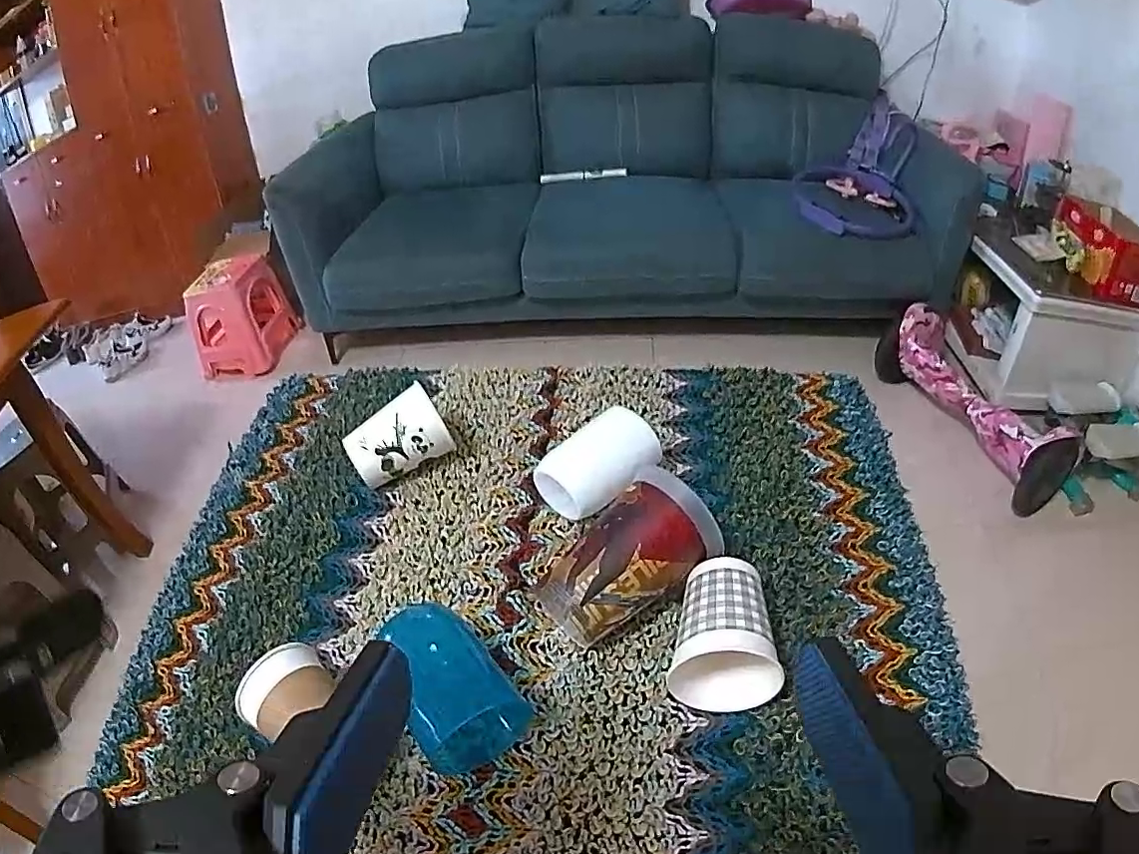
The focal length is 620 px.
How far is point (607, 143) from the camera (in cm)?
177.6
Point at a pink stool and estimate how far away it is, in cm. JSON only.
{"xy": [237, 314], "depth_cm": 165.2}
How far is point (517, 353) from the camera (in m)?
1.691
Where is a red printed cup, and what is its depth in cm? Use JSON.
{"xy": [626, 559], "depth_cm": 38.5}
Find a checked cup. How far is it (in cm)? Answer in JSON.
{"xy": [726, 629], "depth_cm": 34.8}
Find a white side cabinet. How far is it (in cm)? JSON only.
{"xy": [1055, 329], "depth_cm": 127.7}
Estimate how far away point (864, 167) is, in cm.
162.5
